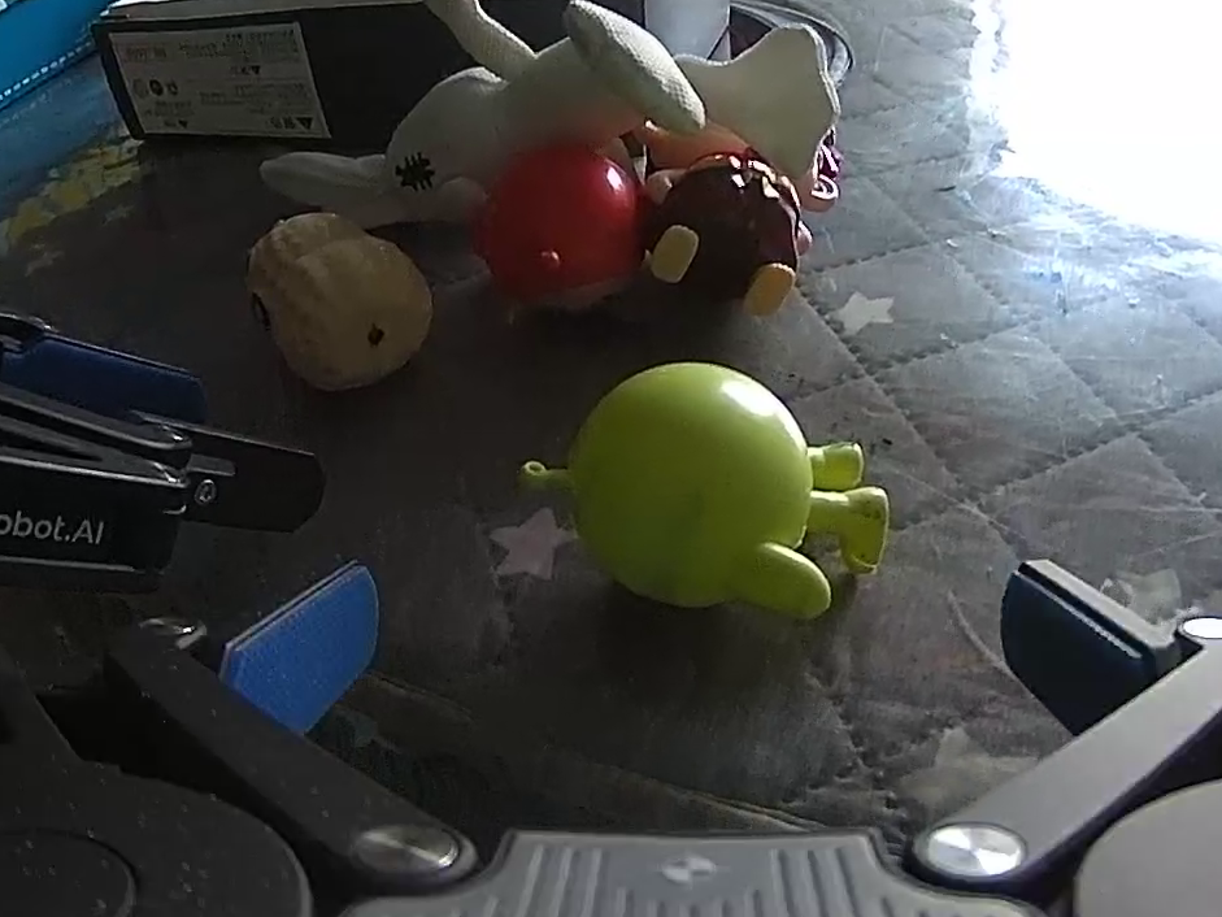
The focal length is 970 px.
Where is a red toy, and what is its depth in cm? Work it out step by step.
Pixel: (555, 235)
Endpoints: (559, 147), (559, 307)
Span in pixels = 307 - 147 = 160 px
Actual span ≈ 4.6 cm
Distance from the camera = focal length · actual span / span in pixels = 970 · 4.6 / 160 = 27.9 cm
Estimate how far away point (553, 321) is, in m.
0.29
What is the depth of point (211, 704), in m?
0.07
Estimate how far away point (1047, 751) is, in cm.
16.4
